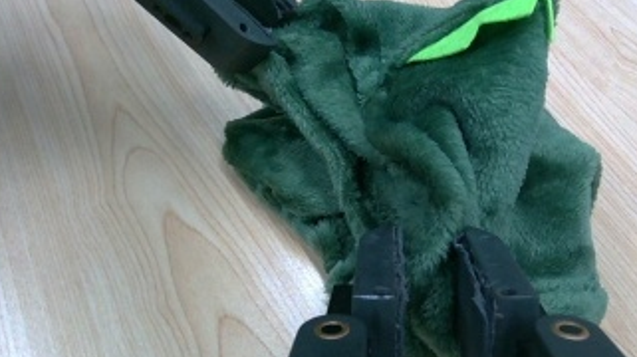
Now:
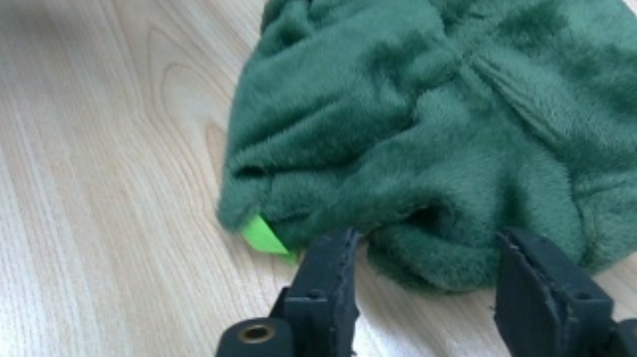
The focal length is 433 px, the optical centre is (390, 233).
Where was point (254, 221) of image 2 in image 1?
moved
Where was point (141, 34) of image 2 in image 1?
[107, 115]
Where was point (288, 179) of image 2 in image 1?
moved
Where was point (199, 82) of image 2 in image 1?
[160, 167]
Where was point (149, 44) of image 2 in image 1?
[114, 126]
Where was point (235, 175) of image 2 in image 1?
moved
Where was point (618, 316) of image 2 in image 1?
out of view
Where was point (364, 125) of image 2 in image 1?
moved
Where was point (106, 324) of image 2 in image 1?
out of view
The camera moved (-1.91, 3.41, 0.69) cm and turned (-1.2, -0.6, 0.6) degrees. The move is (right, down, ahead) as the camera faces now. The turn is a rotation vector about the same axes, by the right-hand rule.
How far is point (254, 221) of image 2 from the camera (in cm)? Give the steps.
Match in image 1: it moved, so can't triangulate
Depth by eye ≈ 13.9 cm
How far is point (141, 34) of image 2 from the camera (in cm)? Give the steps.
Match in image 1: (107, 115)
Lens distortion: small
Corrected for the turn = (107, 115) rotated by (1.2, 0.6, -0.6) degrees = (111, 109)
Disparity in y = 109 - 34 = 75 px
Pixels from centre = 109 - 233 = -124 px
Depth = (focal length × move down - pixels from centre × move ahead) / disparity = (433 × 3.41 - (-124) × 0.69) / 75 = (1476.53 - (-85.56)) / 75 = 1562.09 / 75 = 20.8 cm
